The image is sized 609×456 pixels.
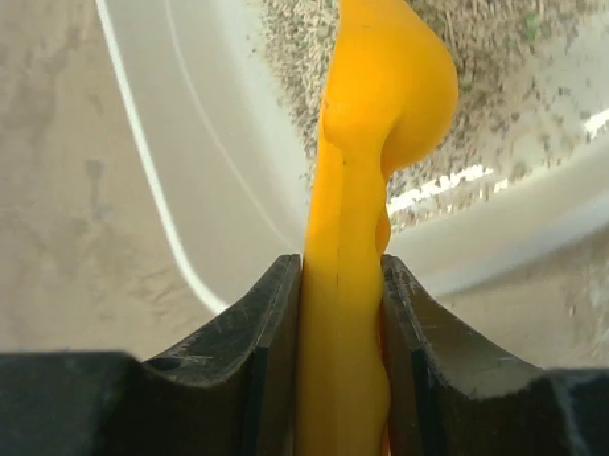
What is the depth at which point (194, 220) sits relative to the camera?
281 mm

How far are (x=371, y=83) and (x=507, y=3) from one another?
0.354ft

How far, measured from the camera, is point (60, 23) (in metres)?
0.501

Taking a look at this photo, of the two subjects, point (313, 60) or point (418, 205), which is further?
point (313, 60)

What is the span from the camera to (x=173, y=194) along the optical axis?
28.0 cm

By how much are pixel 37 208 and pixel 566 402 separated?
0.602 m

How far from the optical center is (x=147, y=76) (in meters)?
0.298

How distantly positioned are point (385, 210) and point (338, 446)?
0.063 meters

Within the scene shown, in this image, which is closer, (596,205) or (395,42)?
(596,205)

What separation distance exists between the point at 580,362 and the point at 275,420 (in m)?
0.187

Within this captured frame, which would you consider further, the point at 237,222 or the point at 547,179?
the point at 237,222

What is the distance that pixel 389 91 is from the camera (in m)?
0.162

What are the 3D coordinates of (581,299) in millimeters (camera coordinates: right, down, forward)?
(122, 31, 219)

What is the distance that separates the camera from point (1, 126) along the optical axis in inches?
23.76

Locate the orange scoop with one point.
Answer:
[382,106]

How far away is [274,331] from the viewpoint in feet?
0.300

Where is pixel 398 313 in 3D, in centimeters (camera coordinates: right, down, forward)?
(1.8, 1.6, 9.9)

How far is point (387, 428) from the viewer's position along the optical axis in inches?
4.24
